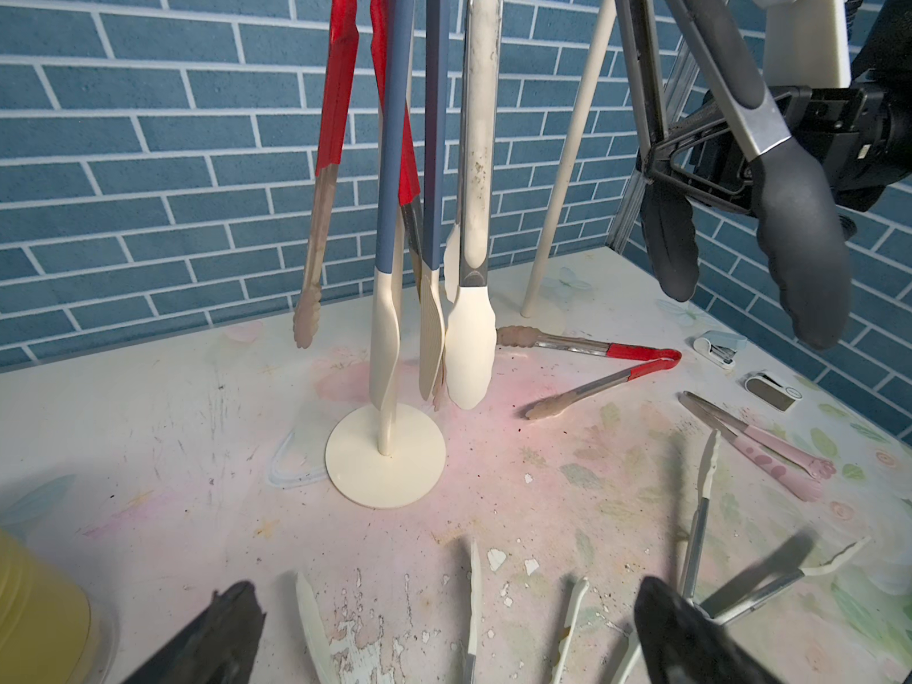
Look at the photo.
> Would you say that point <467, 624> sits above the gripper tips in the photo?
No.
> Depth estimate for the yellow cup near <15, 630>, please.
Close to 8.6 inches.
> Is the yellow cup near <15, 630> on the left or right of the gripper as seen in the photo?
Left, judging by the image.
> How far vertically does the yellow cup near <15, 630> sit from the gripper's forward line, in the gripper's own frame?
Looks like 5.4 inches down.
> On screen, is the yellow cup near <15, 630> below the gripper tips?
Yes.
